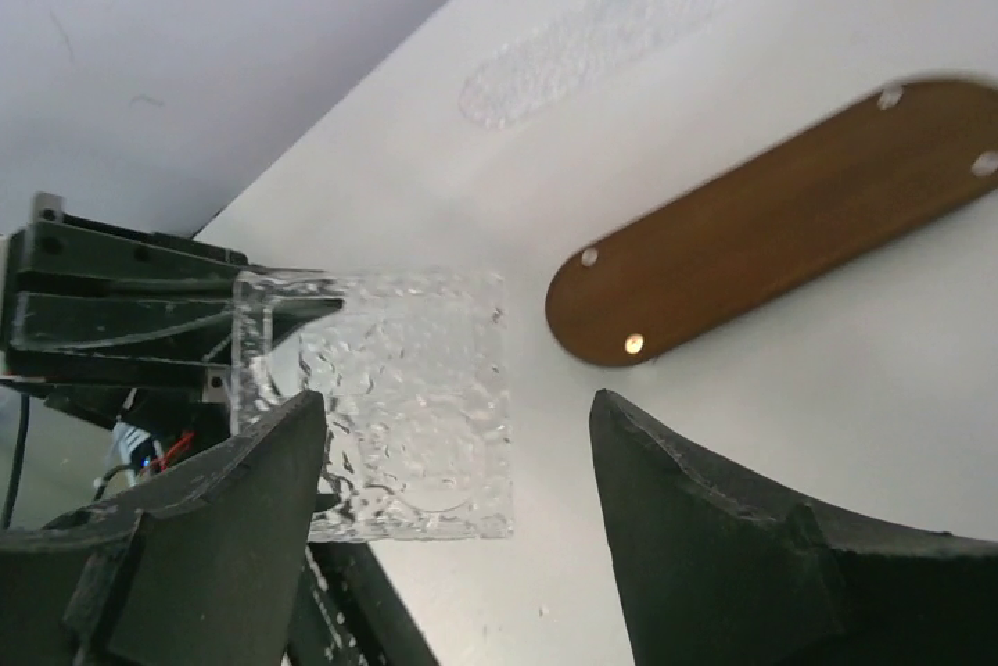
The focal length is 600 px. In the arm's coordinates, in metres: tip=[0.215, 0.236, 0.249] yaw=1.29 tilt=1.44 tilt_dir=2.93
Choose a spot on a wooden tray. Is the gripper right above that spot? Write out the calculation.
Wooden tray: pixel (932, 142)
Spot straight below the gripper: (650, 558)
Offset right in the picture: about 0.208 m
Offset up in the picture: about 0.222 m
Picture right, in the arm's axes = (cos(yaw), sin(yaw)) = (cos(1.29), sin(1.29)) = (0.277, 0.961)
Picture up, in the arm's axes = (-sin(yaw), cos(yaw)) = (-0.961, 0.277)
Move = offset right * picture right + offset up * picture up = 0.208 * (0.277, 0.961) + 0.222 * (-0.961, 0.277) = (-0.156, 0.261) m
New position = tip + move = (0.215, 0.236) + (-0.156, 0.261) = (0.059, 0.497) m
Length of the move = sqrt((-0.156)^2 + 0.261^2) = 0.304 m
Lined up (within 0.02 m)? 0.304 >= 0.02, so no
